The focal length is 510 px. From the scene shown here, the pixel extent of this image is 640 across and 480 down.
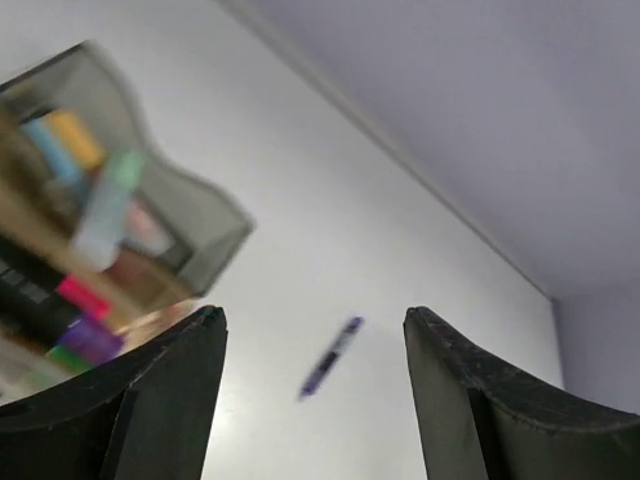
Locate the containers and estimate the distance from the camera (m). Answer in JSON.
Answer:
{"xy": [195, 220], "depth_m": 0.378}

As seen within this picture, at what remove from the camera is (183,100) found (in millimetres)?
450

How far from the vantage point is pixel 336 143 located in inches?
23.66

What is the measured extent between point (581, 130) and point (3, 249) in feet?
2.202

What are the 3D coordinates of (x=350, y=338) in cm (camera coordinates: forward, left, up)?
(50.3, -3.1, -9.9)

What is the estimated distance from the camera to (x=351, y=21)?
23.08 inches

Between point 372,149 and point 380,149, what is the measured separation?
0.019m

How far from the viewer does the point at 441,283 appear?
2.220 ft

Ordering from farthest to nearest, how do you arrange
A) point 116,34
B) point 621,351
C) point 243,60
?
point 621,351, point 243,60, point 116,34

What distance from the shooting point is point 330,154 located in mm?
585

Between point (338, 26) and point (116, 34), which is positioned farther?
point (338, 26)

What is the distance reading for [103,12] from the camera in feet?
1.374

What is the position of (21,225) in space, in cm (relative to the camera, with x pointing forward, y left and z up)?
(31.1, 18.2, 0.9)

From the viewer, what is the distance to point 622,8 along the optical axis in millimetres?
530

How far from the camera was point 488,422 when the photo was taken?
69 millimetres

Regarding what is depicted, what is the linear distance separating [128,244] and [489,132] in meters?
0.542

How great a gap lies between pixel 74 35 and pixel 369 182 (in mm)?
352

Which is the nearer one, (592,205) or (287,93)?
(287,93)
